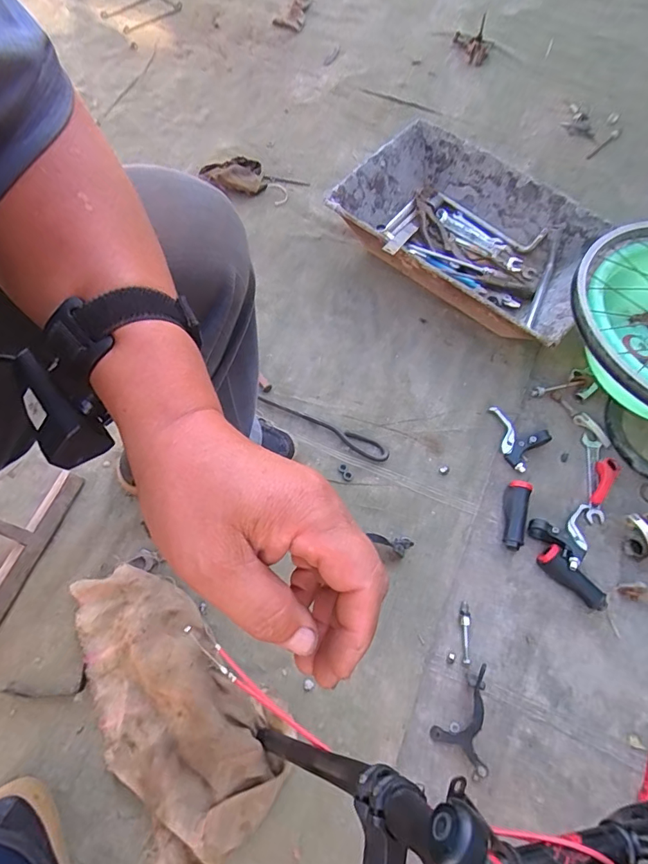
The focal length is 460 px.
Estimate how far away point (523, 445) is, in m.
0.745
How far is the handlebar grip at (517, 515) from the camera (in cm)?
71.2
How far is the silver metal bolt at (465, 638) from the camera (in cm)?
65.0
